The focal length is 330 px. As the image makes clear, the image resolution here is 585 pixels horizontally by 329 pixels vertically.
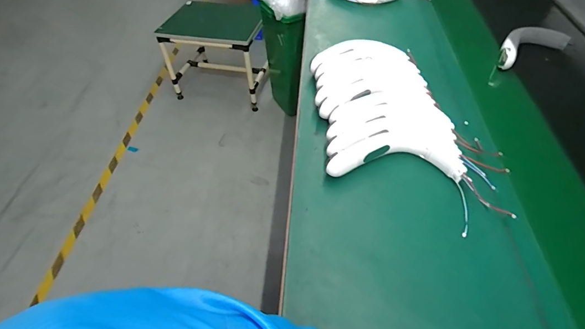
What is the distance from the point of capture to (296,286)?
1.644 ft

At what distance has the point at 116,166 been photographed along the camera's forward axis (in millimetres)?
1597

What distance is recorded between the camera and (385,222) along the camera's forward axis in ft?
1.795

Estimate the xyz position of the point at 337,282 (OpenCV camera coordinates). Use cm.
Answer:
(7.0, 18.2, 50.4)

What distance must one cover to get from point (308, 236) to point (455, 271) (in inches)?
9.05

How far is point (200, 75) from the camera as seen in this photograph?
1.929 metres

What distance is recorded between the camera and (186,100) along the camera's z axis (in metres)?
1.883

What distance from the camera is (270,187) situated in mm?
1506

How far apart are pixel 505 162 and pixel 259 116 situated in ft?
4.657

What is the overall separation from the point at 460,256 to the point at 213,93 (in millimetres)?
1646

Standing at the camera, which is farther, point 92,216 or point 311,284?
point 92,216

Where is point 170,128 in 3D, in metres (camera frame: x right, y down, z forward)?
(-0.660, -0.193, 1.759)

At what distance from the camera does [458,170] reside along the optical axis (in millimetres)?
560

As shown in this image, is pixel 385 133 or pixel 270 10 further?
pixel 270 10

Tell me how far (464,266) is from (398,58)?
0.485 metres

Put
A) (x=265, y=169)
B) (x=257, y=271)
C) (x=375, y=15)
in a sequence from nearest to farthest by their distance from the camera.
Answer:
(x=375, y=15), (x=257, y=271), (x=265, y=169)

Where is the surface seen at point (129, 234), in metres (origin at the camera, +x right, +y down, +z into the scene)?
(-0.679, 0.292, 1.360)

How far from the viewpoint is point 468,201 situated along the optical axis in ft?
1.802

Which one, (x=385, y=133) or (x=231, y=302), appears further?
(x=385, y=133)

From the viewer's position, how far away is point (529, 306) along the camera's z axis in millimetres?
441

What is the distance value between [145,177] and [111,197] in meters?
0.167

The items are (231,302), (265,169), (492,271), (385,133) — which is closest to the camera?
(231,302)

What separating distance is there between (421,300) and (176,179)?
131.4cm
